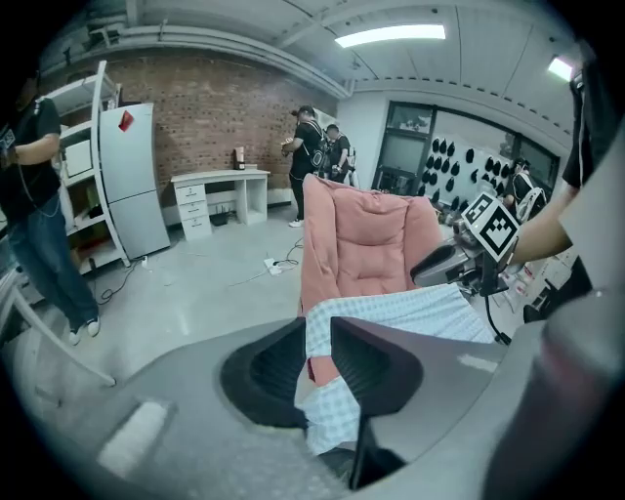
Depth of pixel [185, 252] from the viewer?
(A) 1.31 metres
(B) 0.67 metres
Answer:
A
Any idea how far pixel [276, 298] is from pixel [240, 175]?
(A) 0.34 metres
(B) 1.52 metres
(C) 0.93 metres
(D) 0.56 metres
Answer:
B
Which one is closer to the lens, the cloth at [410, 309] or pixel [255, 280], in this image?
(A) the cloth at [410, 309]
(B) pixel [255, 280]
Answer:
A
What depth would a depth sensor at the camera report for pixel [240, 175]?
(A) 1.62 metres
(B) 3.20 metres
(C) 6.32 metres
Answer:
A
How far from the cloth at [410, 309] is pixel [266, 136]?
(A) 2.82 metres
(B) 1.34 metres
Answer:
A
